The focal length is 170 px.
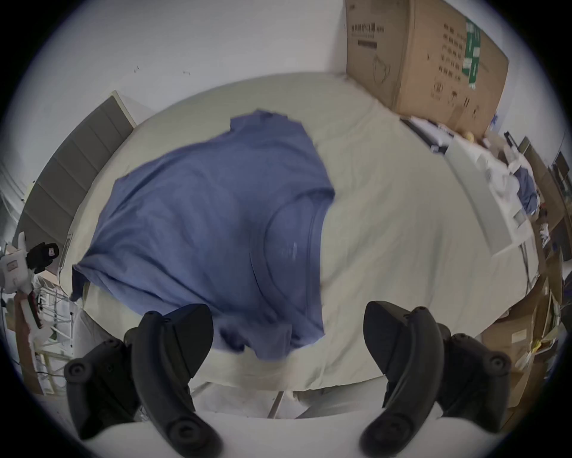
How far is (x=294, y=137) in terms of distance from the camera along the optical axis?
0.310 m

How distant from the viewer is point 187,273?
0.201 meters

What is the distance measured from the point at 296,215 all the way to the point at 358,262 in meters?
0.104

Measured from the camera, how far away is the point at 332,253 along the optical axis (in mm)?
207

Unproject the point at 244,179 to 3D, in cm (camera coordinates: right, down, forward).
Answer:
(-7.0, -8.4, 27.4)

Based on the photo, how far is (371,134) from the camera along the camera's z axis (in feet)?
1.038

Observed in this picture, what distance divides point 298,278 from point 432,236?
0.706 feet

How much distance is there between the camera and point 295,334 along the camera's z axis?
0.537 ft

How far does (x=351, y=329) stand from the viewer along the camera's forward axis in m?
0.162

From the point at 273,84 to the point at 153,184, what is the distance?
2.068 feet

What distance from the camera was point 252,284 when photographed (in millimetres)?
193

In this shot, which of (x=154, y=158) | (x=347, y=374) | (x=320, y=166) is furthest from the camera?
(x=154, y=158)

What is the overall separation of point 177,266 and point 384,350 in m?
0.246

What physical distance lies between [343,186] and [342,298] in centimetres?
16.6

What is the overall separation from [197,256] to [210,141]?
0.288 metres

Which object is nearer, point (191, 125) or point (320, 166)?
point (320, 166)

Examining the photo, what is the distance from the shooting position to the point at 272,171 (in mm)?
276

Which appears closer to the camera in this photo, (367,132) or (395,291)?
(395,291)

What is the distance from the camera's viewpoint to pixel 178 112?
0.586 metres

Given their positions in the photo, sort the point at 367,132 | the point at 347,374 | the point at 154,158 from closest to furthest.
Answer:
1. the point at 347,374
2. the point at 367,132
3. the point at 154,158

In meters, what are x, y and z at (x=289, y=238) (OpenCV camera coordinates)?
(0.005, 0.012, 0.219)

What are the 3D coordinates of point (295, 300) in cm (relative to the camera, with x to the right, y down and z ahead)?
(1.2, 8.0, 18.2)

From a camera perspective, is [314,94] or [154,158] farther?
[314,94]
